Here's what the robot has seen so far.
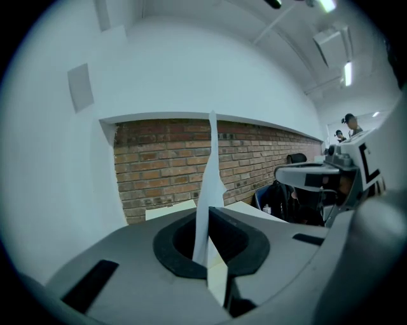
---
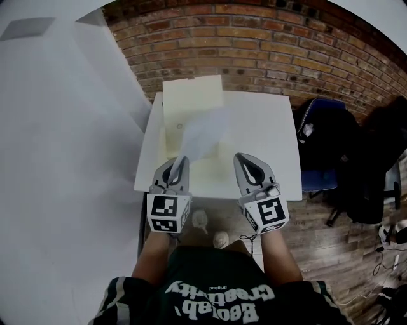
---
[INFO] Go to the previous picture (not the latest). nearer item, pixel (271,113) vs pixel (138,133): pixel (138,133)
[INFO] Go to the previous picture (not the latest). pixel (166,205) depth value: 58.1 cm
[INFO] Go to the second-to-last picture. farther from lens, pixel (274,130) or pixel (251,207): pixel (274,130)
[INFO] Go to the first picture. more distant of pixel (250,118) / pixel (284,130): pixel (284,130)
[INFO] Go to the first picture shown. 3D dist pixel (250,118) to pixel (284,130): 86.5 cm
